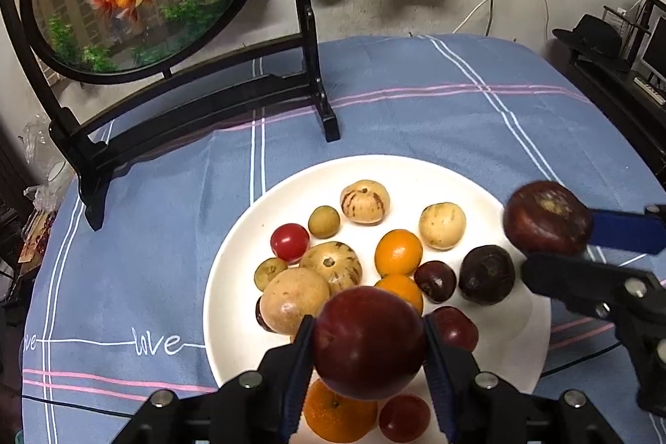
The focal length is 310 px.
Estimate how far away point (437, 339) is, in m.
0.098
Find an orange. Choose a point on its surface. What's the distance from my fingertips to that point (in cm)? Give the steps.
Where the fingertips would meet: at (366, 323), depth ≈ 13.1 cm
Orange: at (398, 252), depth ≈ 21.7 cm
Forward = object depth − fingertip depth = 21.7 − 13.1 = 8.6 cm
Right of the fingertips ≈ 2.3 cm
Down from the fingertips ≈ -2.8 cm
Distance = √(forward² + right² + down²) = √(8.6² + 2.3² + (-2.8)²) = 9.3 cm
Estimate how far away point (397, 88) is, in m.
0.370
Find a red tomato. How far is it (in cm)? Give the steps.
Pixel: (291, 239)
Edges: (278, 256), (301, 226)
Span in the image = √((301 − 278)² + (256 − 226)²) = 38 px
Actual span ≈ 3.0 cm
Depth = focal length × actual span ÷ span in the image = 310 × 3.0 ÷ 38 = 24.5 cm
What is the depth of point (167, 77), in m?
0.256
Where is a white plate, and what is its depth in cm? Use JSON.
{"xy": [515, 327], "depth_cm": 20.4}
